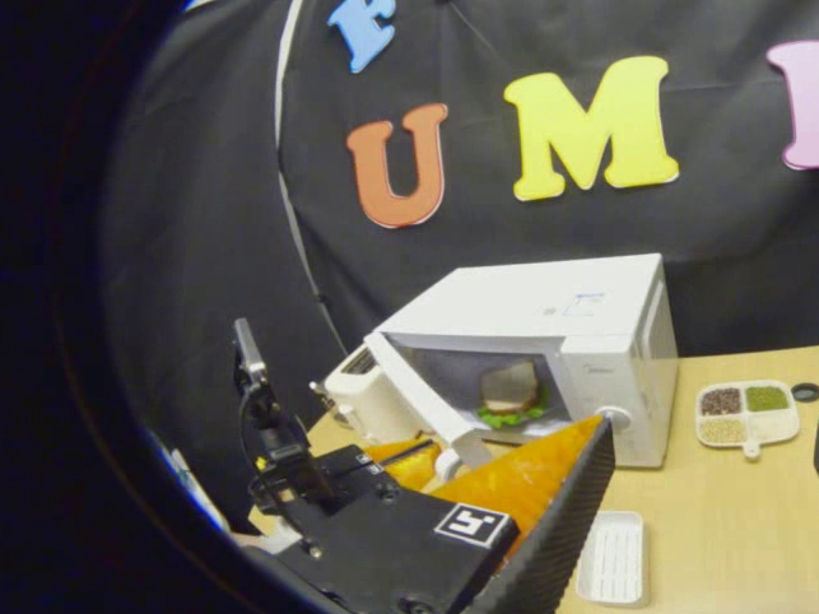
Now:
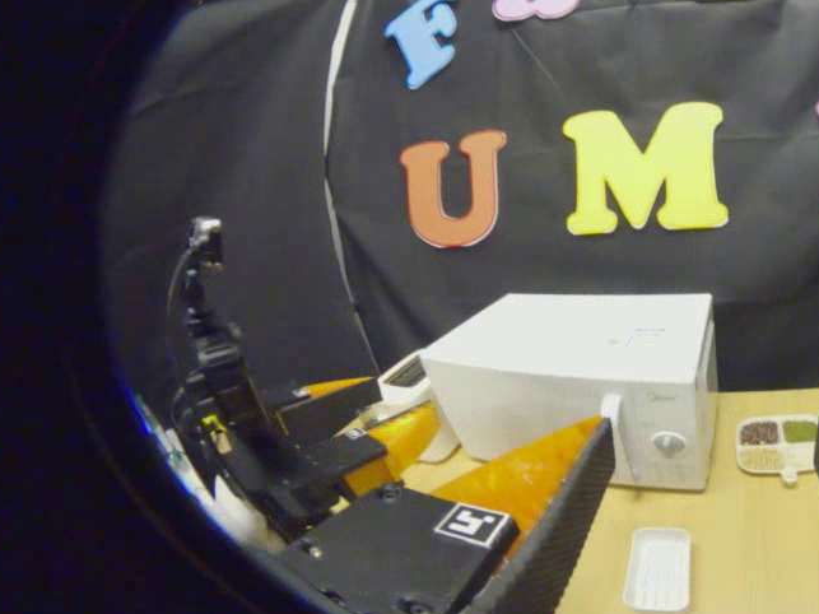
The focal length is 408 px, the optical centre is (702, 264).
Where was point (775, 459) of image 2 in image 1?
[736, 430]
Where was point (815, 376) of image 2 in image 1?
[779, 337]
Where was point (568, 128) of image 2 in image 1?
[509, 93]
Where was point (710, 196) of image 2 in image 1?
[658, 151]
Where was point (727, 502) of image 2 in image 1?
[686, 480]
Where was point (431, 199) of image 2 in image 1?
[378, 180]
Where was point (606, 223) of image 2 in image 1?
[554, 186]
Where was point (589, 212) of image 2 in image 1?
[535, 176]
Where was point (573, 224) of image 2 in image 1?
[520, 191]
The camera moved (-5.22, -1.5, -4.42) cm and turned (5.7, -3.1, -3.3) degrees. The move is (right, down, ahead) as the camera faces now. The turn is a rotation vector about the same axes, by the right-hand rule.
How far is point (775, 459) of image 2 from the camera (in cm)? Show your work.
In image 1: (736, 430)
Lens distortion: too large to triangulate
Depth by eye ~ 59.1 cm
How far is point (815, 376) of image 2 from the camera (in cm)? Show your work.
In image 1: (779, 337)
Lens distortion: too large to triangulate
Depth by eye ~ 94.1 cm
